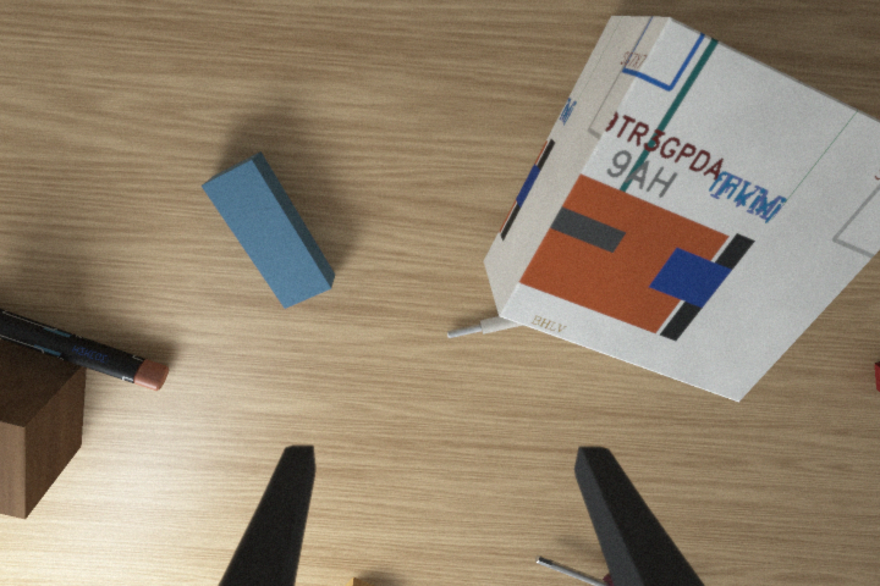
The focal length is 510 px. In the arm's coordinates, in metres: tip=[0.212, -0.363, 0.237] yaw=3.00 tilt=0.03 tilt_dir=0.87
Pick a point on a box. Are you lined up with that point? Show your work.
Box: pixel (697, 208)
Going straight down, the gripper lands at: (429, 232)
Error right in the image ≈ 0.092 m
Error up in the image ≈ 0.032 m
Image right, in the arm's axes = (cos(yaw), sin(yaw)) = (cos(3.00), sin(3.00)) = (-0.990, 0.141)
Image up, in the arm's axes = (-sin(yaw), cos(yaw)) = (-0.141, -0.990)
Move = error right × image right + error up × image up = 0.092 × (-0.990, 0.141) + 0.032 × (-0.141, -0.990) = (-0.096, -0.019) m
Target = tip + move = (0.212, -0.363) + (-0.096, -0.019) = (0.116, -0.382) m
Distance to move = √((-0.096)² + (-0.019)²) = 0.098 m
Lined up (within 0.02 m)? 0.098 ≥ 0.02, so no
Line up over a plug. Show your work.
Plug: pixel (484, 326)
Going straight down, the gripper lands at: (429, 232)
Error right in the image ≈ 0.030 m
Error up in the image ≈ -0.048 m
Image right, in the arm's axes = (cos(yaw), sin(yaw)) = (cos(3.00), sin(3.00)) = (-0.990, 0.141)
Image up, in the arm's axes = (-sin(yaw), cos(yaw)) = (-0.141, -0.990)
Move = error right × image right + error up × image up = 0.030 × (-0.990, 0.141) + (-0.048) × (-0.141, -0.990) = (-0.023, 0.052) m
Target = tip + move = (0.212, -0.363) + (-0.023, 0.052) = (0.189, -0.311) m
Distance to move = √((-0.023)² + 0.052²) = 0.057 m
Already lined up (within 0.02 m)? 0.057 ≥ 0.02, so no
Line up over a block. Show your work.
Block: pixel (270, 230)
Going straight down, the gripper lands at: (429, 232)
Error right in the image ≈ -0.072 m
Error up in the image ≈ 0.007 m
Image right, in the arm's axes = (cos(yaw), sin(yaw)) = (cos(3.00), sin(3.00)) = (-0.990, 0.141)
Image up, in the arm's axes = (-sin(yaw), cos(yaw)) = (-0.141, -0.990)
Move = error right × image right + error up × image up = -0.072 × (-0.990, 0.141) + 0.007 × (-0.141, -0.990) = (0.070, -0.017) m
Target = tip + move = (0.212, -0.363) + (0.070, -0.017) = (0.282, -0.380) m
Distance to move = √(0.070² + (-0.017)²) = 0.072 m
Already lined up (within 0.02 m)? 0.072 ≥ 0.02, so no
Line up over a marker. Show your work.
Marker: pixel (45, 340)
Going straight down, the gripper lands at: (429, 232)
Error right in the image ≈ -0.196 m
Error up in the image ≈ -0.056 m
Image right, in the arm's axes = (cos(yaw), sin(yaw)) = (cos(3.00), sin(3.00)) = (-0.990, 0.141)
Image up, in the arm's axes = (-sin(yaw), cos(yaw)) = (-0.141, -0.990)
Move = error right × image right + error up × image up = -0.196 × (-0.990, 0.141) + (-0.056) × (-0.141, -0.990) = (0.202, 0.028) m
Target = tip + move = (0.212, -0.363) + (0.202, 0.028) = (0.414, -0.335) m
Distance to move = √(0.202² + 0.028²) = 0.204 m
Already lined up (within 0.02 m)? 0.204 ≥ 0.02, so no
